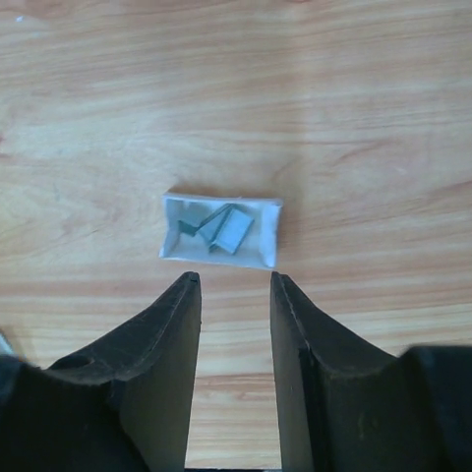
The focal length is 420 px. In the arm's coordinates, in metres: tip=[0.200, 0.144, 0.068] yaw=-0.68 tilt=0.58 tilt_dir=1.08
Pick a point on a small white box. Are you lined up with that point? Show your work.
Small white box: at (185, 248)
Spot straight below the gripper: (236, 239)
Error right in the image ≈ -0.025 m
Error up in the image ≈ -0.005 m
Image right, in the arm's axes = (cos(yaw), sin(yaw)) = (cos(-0.68), sin(-0.68)) = (0.778, -0.629)
Image up, in the arm's axes = (-sin(yaw), cos(yaw)) = (0.629, 0.778)
Move = error right × image right + error up × image up = -0.025 × (0.778, -0.629) + (-0.005) × (0.629, 0.778) = (-0.023, 0.012) m
Goal = tip + move = (0.200, 0.144) + (-0.023, 0.012) = (0.177, 0.156) m
Length of the move = √((-0.023)² + 0.012²) = 0.026 m
Lined up (within 0.02 m)? 0.026 ≥ 0.02, so no
